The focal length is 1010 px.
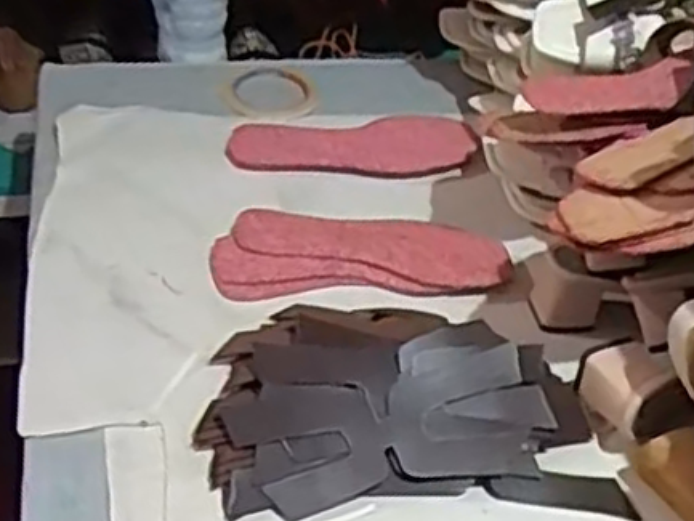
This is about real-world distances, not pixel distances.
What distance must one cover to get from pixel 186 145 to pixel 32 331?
28.3 centimetres

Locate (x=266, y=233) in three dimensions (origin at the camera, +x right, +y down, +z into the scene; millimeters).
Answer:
(-70, -23, 905)

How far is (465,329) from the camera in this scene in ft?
2.46

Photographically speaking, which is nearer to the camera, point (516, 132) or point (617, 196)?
point (617, 196)

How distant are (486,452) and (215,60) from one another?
68.0 centimetres

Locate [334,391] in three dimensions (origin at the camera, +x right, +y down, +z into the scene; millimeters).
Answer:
(-9, 95, 724)

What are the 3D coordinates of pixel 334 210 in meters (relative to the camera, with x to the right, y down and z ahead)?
(-0.011, -0.045, 0.948)

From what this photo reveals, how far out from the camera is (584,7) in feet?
2.95

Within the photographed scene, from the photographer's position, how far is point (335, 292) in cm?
86.6

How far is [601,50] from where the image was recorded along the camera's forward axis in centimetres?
87.4

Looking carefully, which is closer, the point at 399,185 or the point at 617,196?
the point at 617,196

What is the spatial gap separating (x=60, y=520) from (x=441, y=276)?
14.55 inches

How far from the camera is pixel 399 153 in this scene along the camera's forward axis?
102.6 centimetres

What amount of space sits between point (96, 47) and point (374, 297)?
0.65m

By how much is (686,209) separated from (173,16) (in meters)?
0.70

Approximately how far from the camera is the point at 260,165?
1.00 m

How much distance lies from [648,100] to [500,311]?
0.22 m

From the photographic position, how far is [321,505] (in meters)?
0.69

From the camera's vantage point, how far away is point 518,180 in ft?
3.15

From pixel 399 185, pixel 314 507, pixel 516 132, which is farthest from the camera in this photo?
pixel 399 185

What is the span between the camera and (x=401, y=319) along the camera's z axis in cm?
80.0

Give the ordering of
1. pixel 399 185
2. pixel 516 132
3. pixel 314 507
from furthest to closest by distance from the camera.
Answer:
pixel 399 185 > pixel 516 132 > pixel 314 507

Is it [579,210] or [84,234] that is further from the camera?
[84,234]
